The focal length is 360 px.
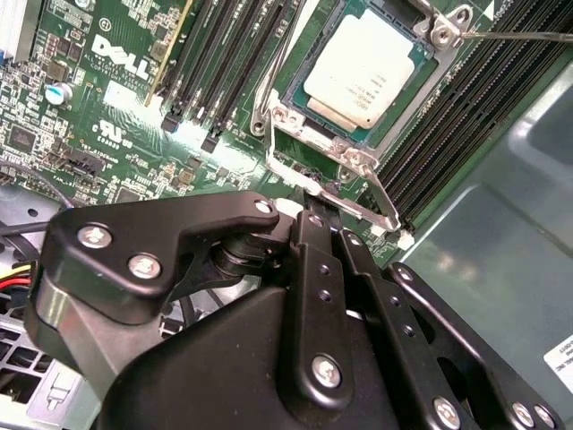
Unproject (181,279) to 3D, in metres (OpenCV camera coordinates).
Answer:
(-0.028, 0.018, 0.097)

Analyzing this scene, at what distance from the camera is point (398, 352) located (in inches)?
3.06

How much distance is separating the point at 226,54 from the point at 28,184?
132 mm

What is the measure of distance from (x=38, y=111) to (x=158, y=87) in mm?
67

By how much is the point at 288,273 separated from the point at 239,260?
0.019 metres

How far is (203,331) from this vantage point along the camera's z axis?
0.069 m

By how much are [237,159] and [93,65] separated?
81 millimetres

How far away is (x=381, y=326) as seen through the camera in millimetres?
87

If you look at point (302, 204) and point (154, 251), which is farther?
point (302, 204)

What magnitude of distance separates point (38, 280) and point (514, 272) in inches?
6.97

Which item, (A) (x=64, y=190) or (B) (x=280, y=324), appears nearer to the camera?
(B) (x=280, y=324)

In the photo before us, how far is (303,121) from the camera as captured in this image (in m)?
0.180

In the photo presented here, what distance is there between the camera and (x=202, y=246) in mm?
98

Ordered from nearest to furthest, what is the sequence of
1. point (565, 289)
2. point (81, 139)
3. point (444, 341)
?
point (444, 341), point (565, 289), point (81, 139)

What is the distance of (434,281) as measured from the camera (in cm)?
19.7

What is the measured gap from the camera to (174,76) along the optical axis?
0.166 metres

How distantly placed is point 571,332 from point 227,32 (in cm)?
18.4

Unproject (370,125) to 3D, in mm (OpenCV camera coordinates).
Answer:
(43, -44, 180)

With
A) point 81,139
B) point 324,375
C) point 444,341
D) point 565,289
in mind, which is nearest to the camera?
point 324,375

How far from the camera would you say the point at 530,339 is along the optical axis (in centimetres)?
14.0

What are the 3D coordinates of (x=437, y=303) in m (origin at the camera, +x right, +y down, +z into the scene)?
(0.048, 0.029, 0.112)

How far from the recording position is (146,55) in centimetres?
16.4

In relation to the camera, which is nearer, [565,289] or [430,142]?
[565,289]
